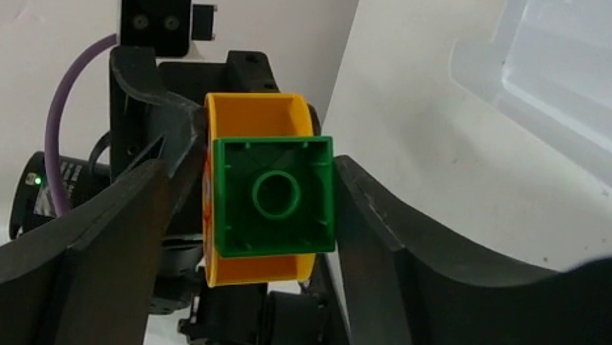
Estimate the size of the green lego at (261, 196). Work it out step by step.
True size ~ 3.0 cm
Endpoints: (214, 198), (333, 195)
Size in pixels = sqrt((333 - 214)**2 + (198 - 195)**2) = 119 px
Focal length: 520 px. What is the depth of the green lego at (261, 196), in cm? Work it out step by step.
Distance from the camera = focal length * true size / size in pixels = 520 * 3.0 / 119 = 13.1 cm
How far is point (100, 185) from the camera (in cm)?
30.9
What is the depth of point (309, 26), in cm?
75.1
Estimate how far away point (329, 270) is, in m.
0.581
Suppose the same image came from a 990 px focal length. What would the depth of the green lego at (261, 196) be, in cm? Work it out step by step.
Distance from the camera = focal length * true size / size in pixels = 990 * 3.0 / 119 = 25.0 cm
